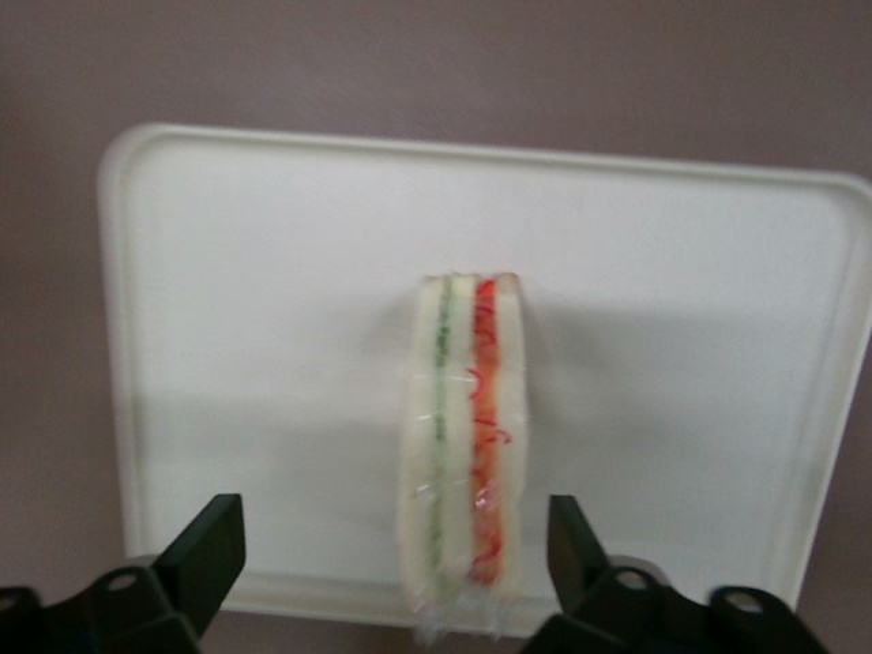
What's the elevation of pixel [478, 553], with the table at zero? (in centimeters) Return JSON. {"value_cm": 7.2}
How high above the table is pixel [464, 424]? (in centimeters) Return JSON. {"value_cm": 6.2}
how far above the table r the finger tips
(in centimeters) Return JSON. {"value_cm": 12.4}
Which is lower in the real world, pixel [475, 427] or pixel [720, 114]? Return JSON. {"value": "pixel [720, 114]"}
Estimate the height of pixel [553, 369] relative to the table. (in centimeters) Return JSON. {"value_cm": 0.0}
